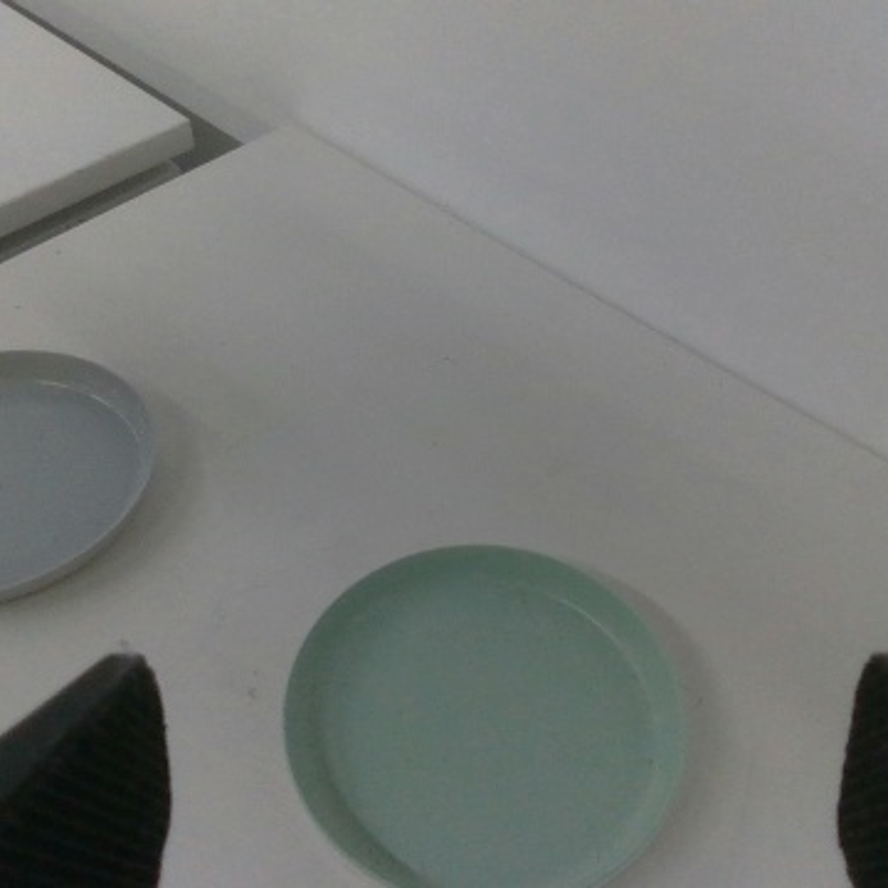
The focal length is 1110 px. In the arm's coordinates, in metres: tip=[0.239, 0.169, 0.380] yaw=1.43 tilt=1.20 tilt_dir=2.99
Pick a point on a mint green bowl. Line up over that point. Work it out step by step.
Mint green bowl: at (484, 714)
Spot straight below the gripper: below the picture
Error right in the picture ~ 0.018 m
Error up in the picture ~ 0.251 m
Picture right, in the arm's axes = (cos(yaw), sin(yaw)) = (cos(1.43), sin(1.43)) = (0.140, 0.990)
Picture up, in the arm's axes = (-sin(yaw), cos(yaw)) = (-0.990, 0.140)
Move = error right * picture right + error up * picture up = 0.018 * (0.140, 0.990) + 0.251 * (-0.990, 0.140) = (-0.246, 0.053) m
Target = tip + move = (0.239, 0.169) + (-0.246, 0.053) = (-0.007, 0.222) m
Distance to move = sqrt((-0.246)**2 + 0.053**2) = 0.252 m
Lined up to begin with (within 0.02 m)? 0.252 >= 0.02, so no
